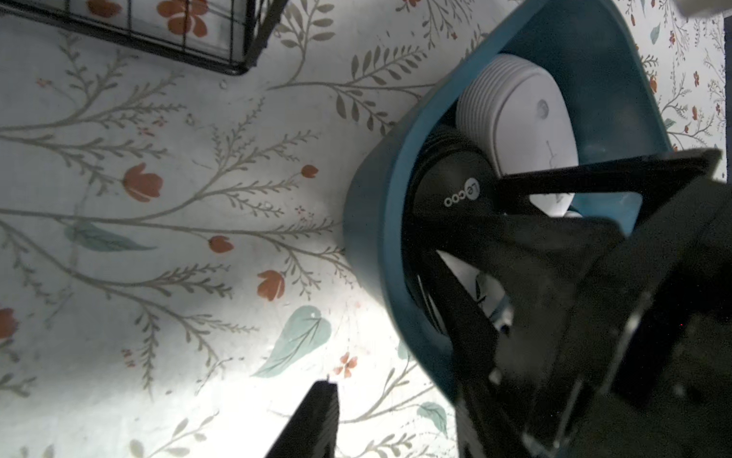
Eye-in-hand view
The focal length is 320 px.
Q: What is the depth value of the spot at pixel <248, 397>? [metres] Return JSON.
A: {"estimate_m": 0.133}
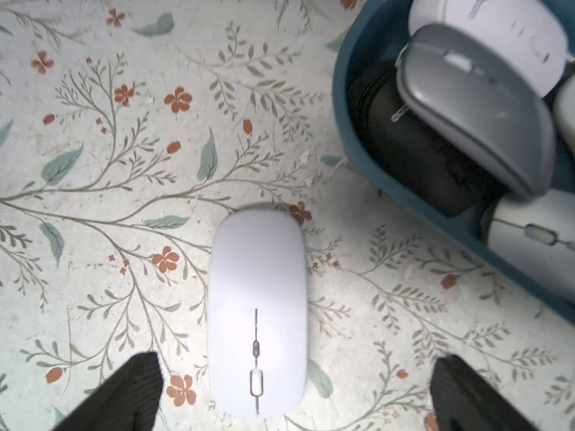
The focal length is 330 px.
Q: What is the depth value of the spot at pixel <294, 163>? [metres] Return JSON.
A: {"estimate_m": 0.213}
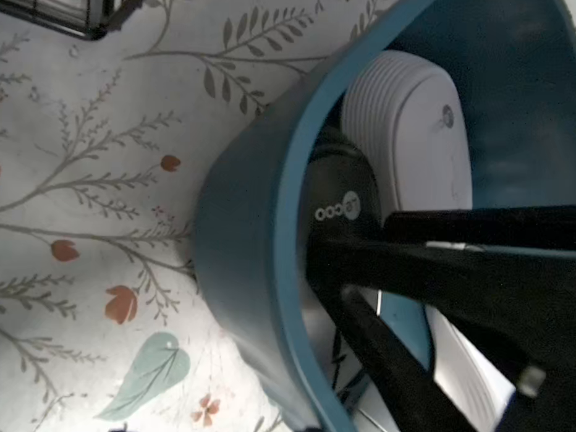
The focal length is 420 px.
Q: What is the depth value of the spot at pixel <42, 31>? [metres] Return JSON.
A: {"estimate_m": 0.111}
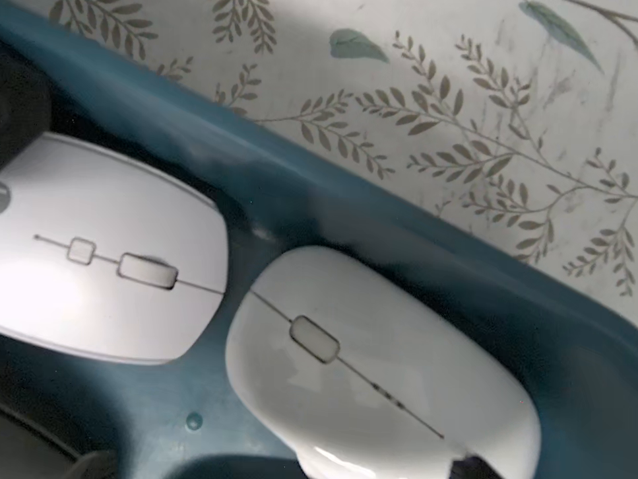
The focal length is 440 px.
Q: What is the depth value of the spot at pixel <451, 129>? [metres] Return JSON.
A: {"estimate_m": 0.175}
